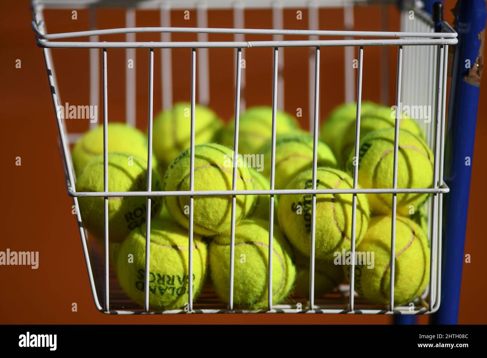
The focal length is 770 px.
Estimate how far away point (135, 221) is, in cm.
59.3
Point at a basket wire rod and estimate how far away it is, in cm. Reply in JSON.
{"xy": [247, 32], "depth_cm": 52.2}
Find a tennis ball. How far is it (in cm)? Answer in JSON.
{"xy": [324, 213], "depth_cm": 56.7}
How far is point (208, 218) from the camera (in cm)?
55.8
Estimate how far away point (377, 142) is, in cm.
60.1
